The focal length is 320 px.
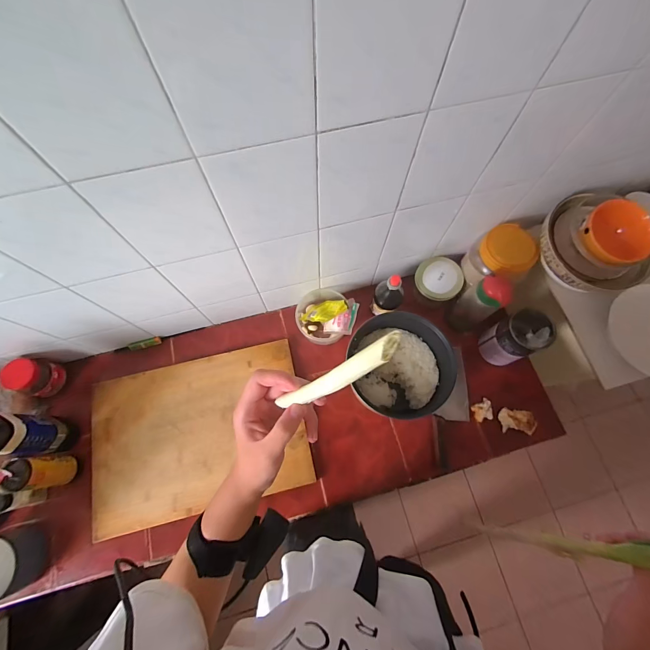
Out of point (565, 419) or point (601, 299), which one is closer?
point (601, 299)

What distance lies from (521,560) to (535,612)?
153 mm

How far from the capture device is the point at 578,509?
122.2 centimetres

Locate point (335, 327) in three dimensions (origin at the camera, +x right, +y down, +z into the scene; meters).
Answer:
(0.027, 0.007, 0.785)

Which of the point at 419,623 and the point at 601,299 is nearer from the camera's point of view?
the point at 419,623

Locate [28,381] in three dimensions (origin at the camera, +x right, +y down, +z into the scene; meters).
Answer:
(-0.674, 0.128, 0.724)

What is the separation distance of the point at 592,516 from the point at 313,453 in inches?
48.35

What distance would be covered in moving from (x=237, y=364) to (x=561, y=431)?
0.796 m

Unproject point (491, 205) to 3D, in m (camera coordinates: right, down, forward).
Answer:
(0.344, -0.245, 0.657)

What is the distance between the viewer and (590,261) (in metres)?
0.638

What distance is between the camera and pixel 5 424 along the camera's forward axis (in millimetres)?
597

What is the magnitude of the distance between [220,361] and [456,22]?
2.449 ft

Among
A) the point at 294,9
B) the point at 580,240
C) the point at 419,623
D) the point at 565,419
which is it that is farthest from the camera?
the point at 565,419

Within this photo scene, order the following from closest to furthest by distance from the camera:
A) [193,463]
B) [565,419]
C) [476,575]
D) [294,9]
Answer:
[294,9] < [193,463] < [476,575] < [565,419]

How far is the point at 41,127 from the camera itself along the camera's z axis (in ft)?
1.041

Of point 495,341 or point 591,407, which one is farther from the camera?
point 591,407

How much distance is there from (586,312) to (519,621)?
118.0 cm

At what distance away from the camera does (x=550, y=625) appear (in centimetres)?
109.9

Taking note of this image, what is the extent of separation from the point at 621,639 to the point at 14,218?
81.4 cm

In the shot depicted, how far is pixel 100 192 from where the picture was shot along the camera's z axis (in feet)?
1.309

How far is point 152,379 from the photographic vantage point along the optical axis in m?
0.788

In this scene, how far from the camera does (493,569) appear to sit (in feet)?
3.928

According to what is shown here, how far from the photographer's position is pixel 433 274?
796 mm
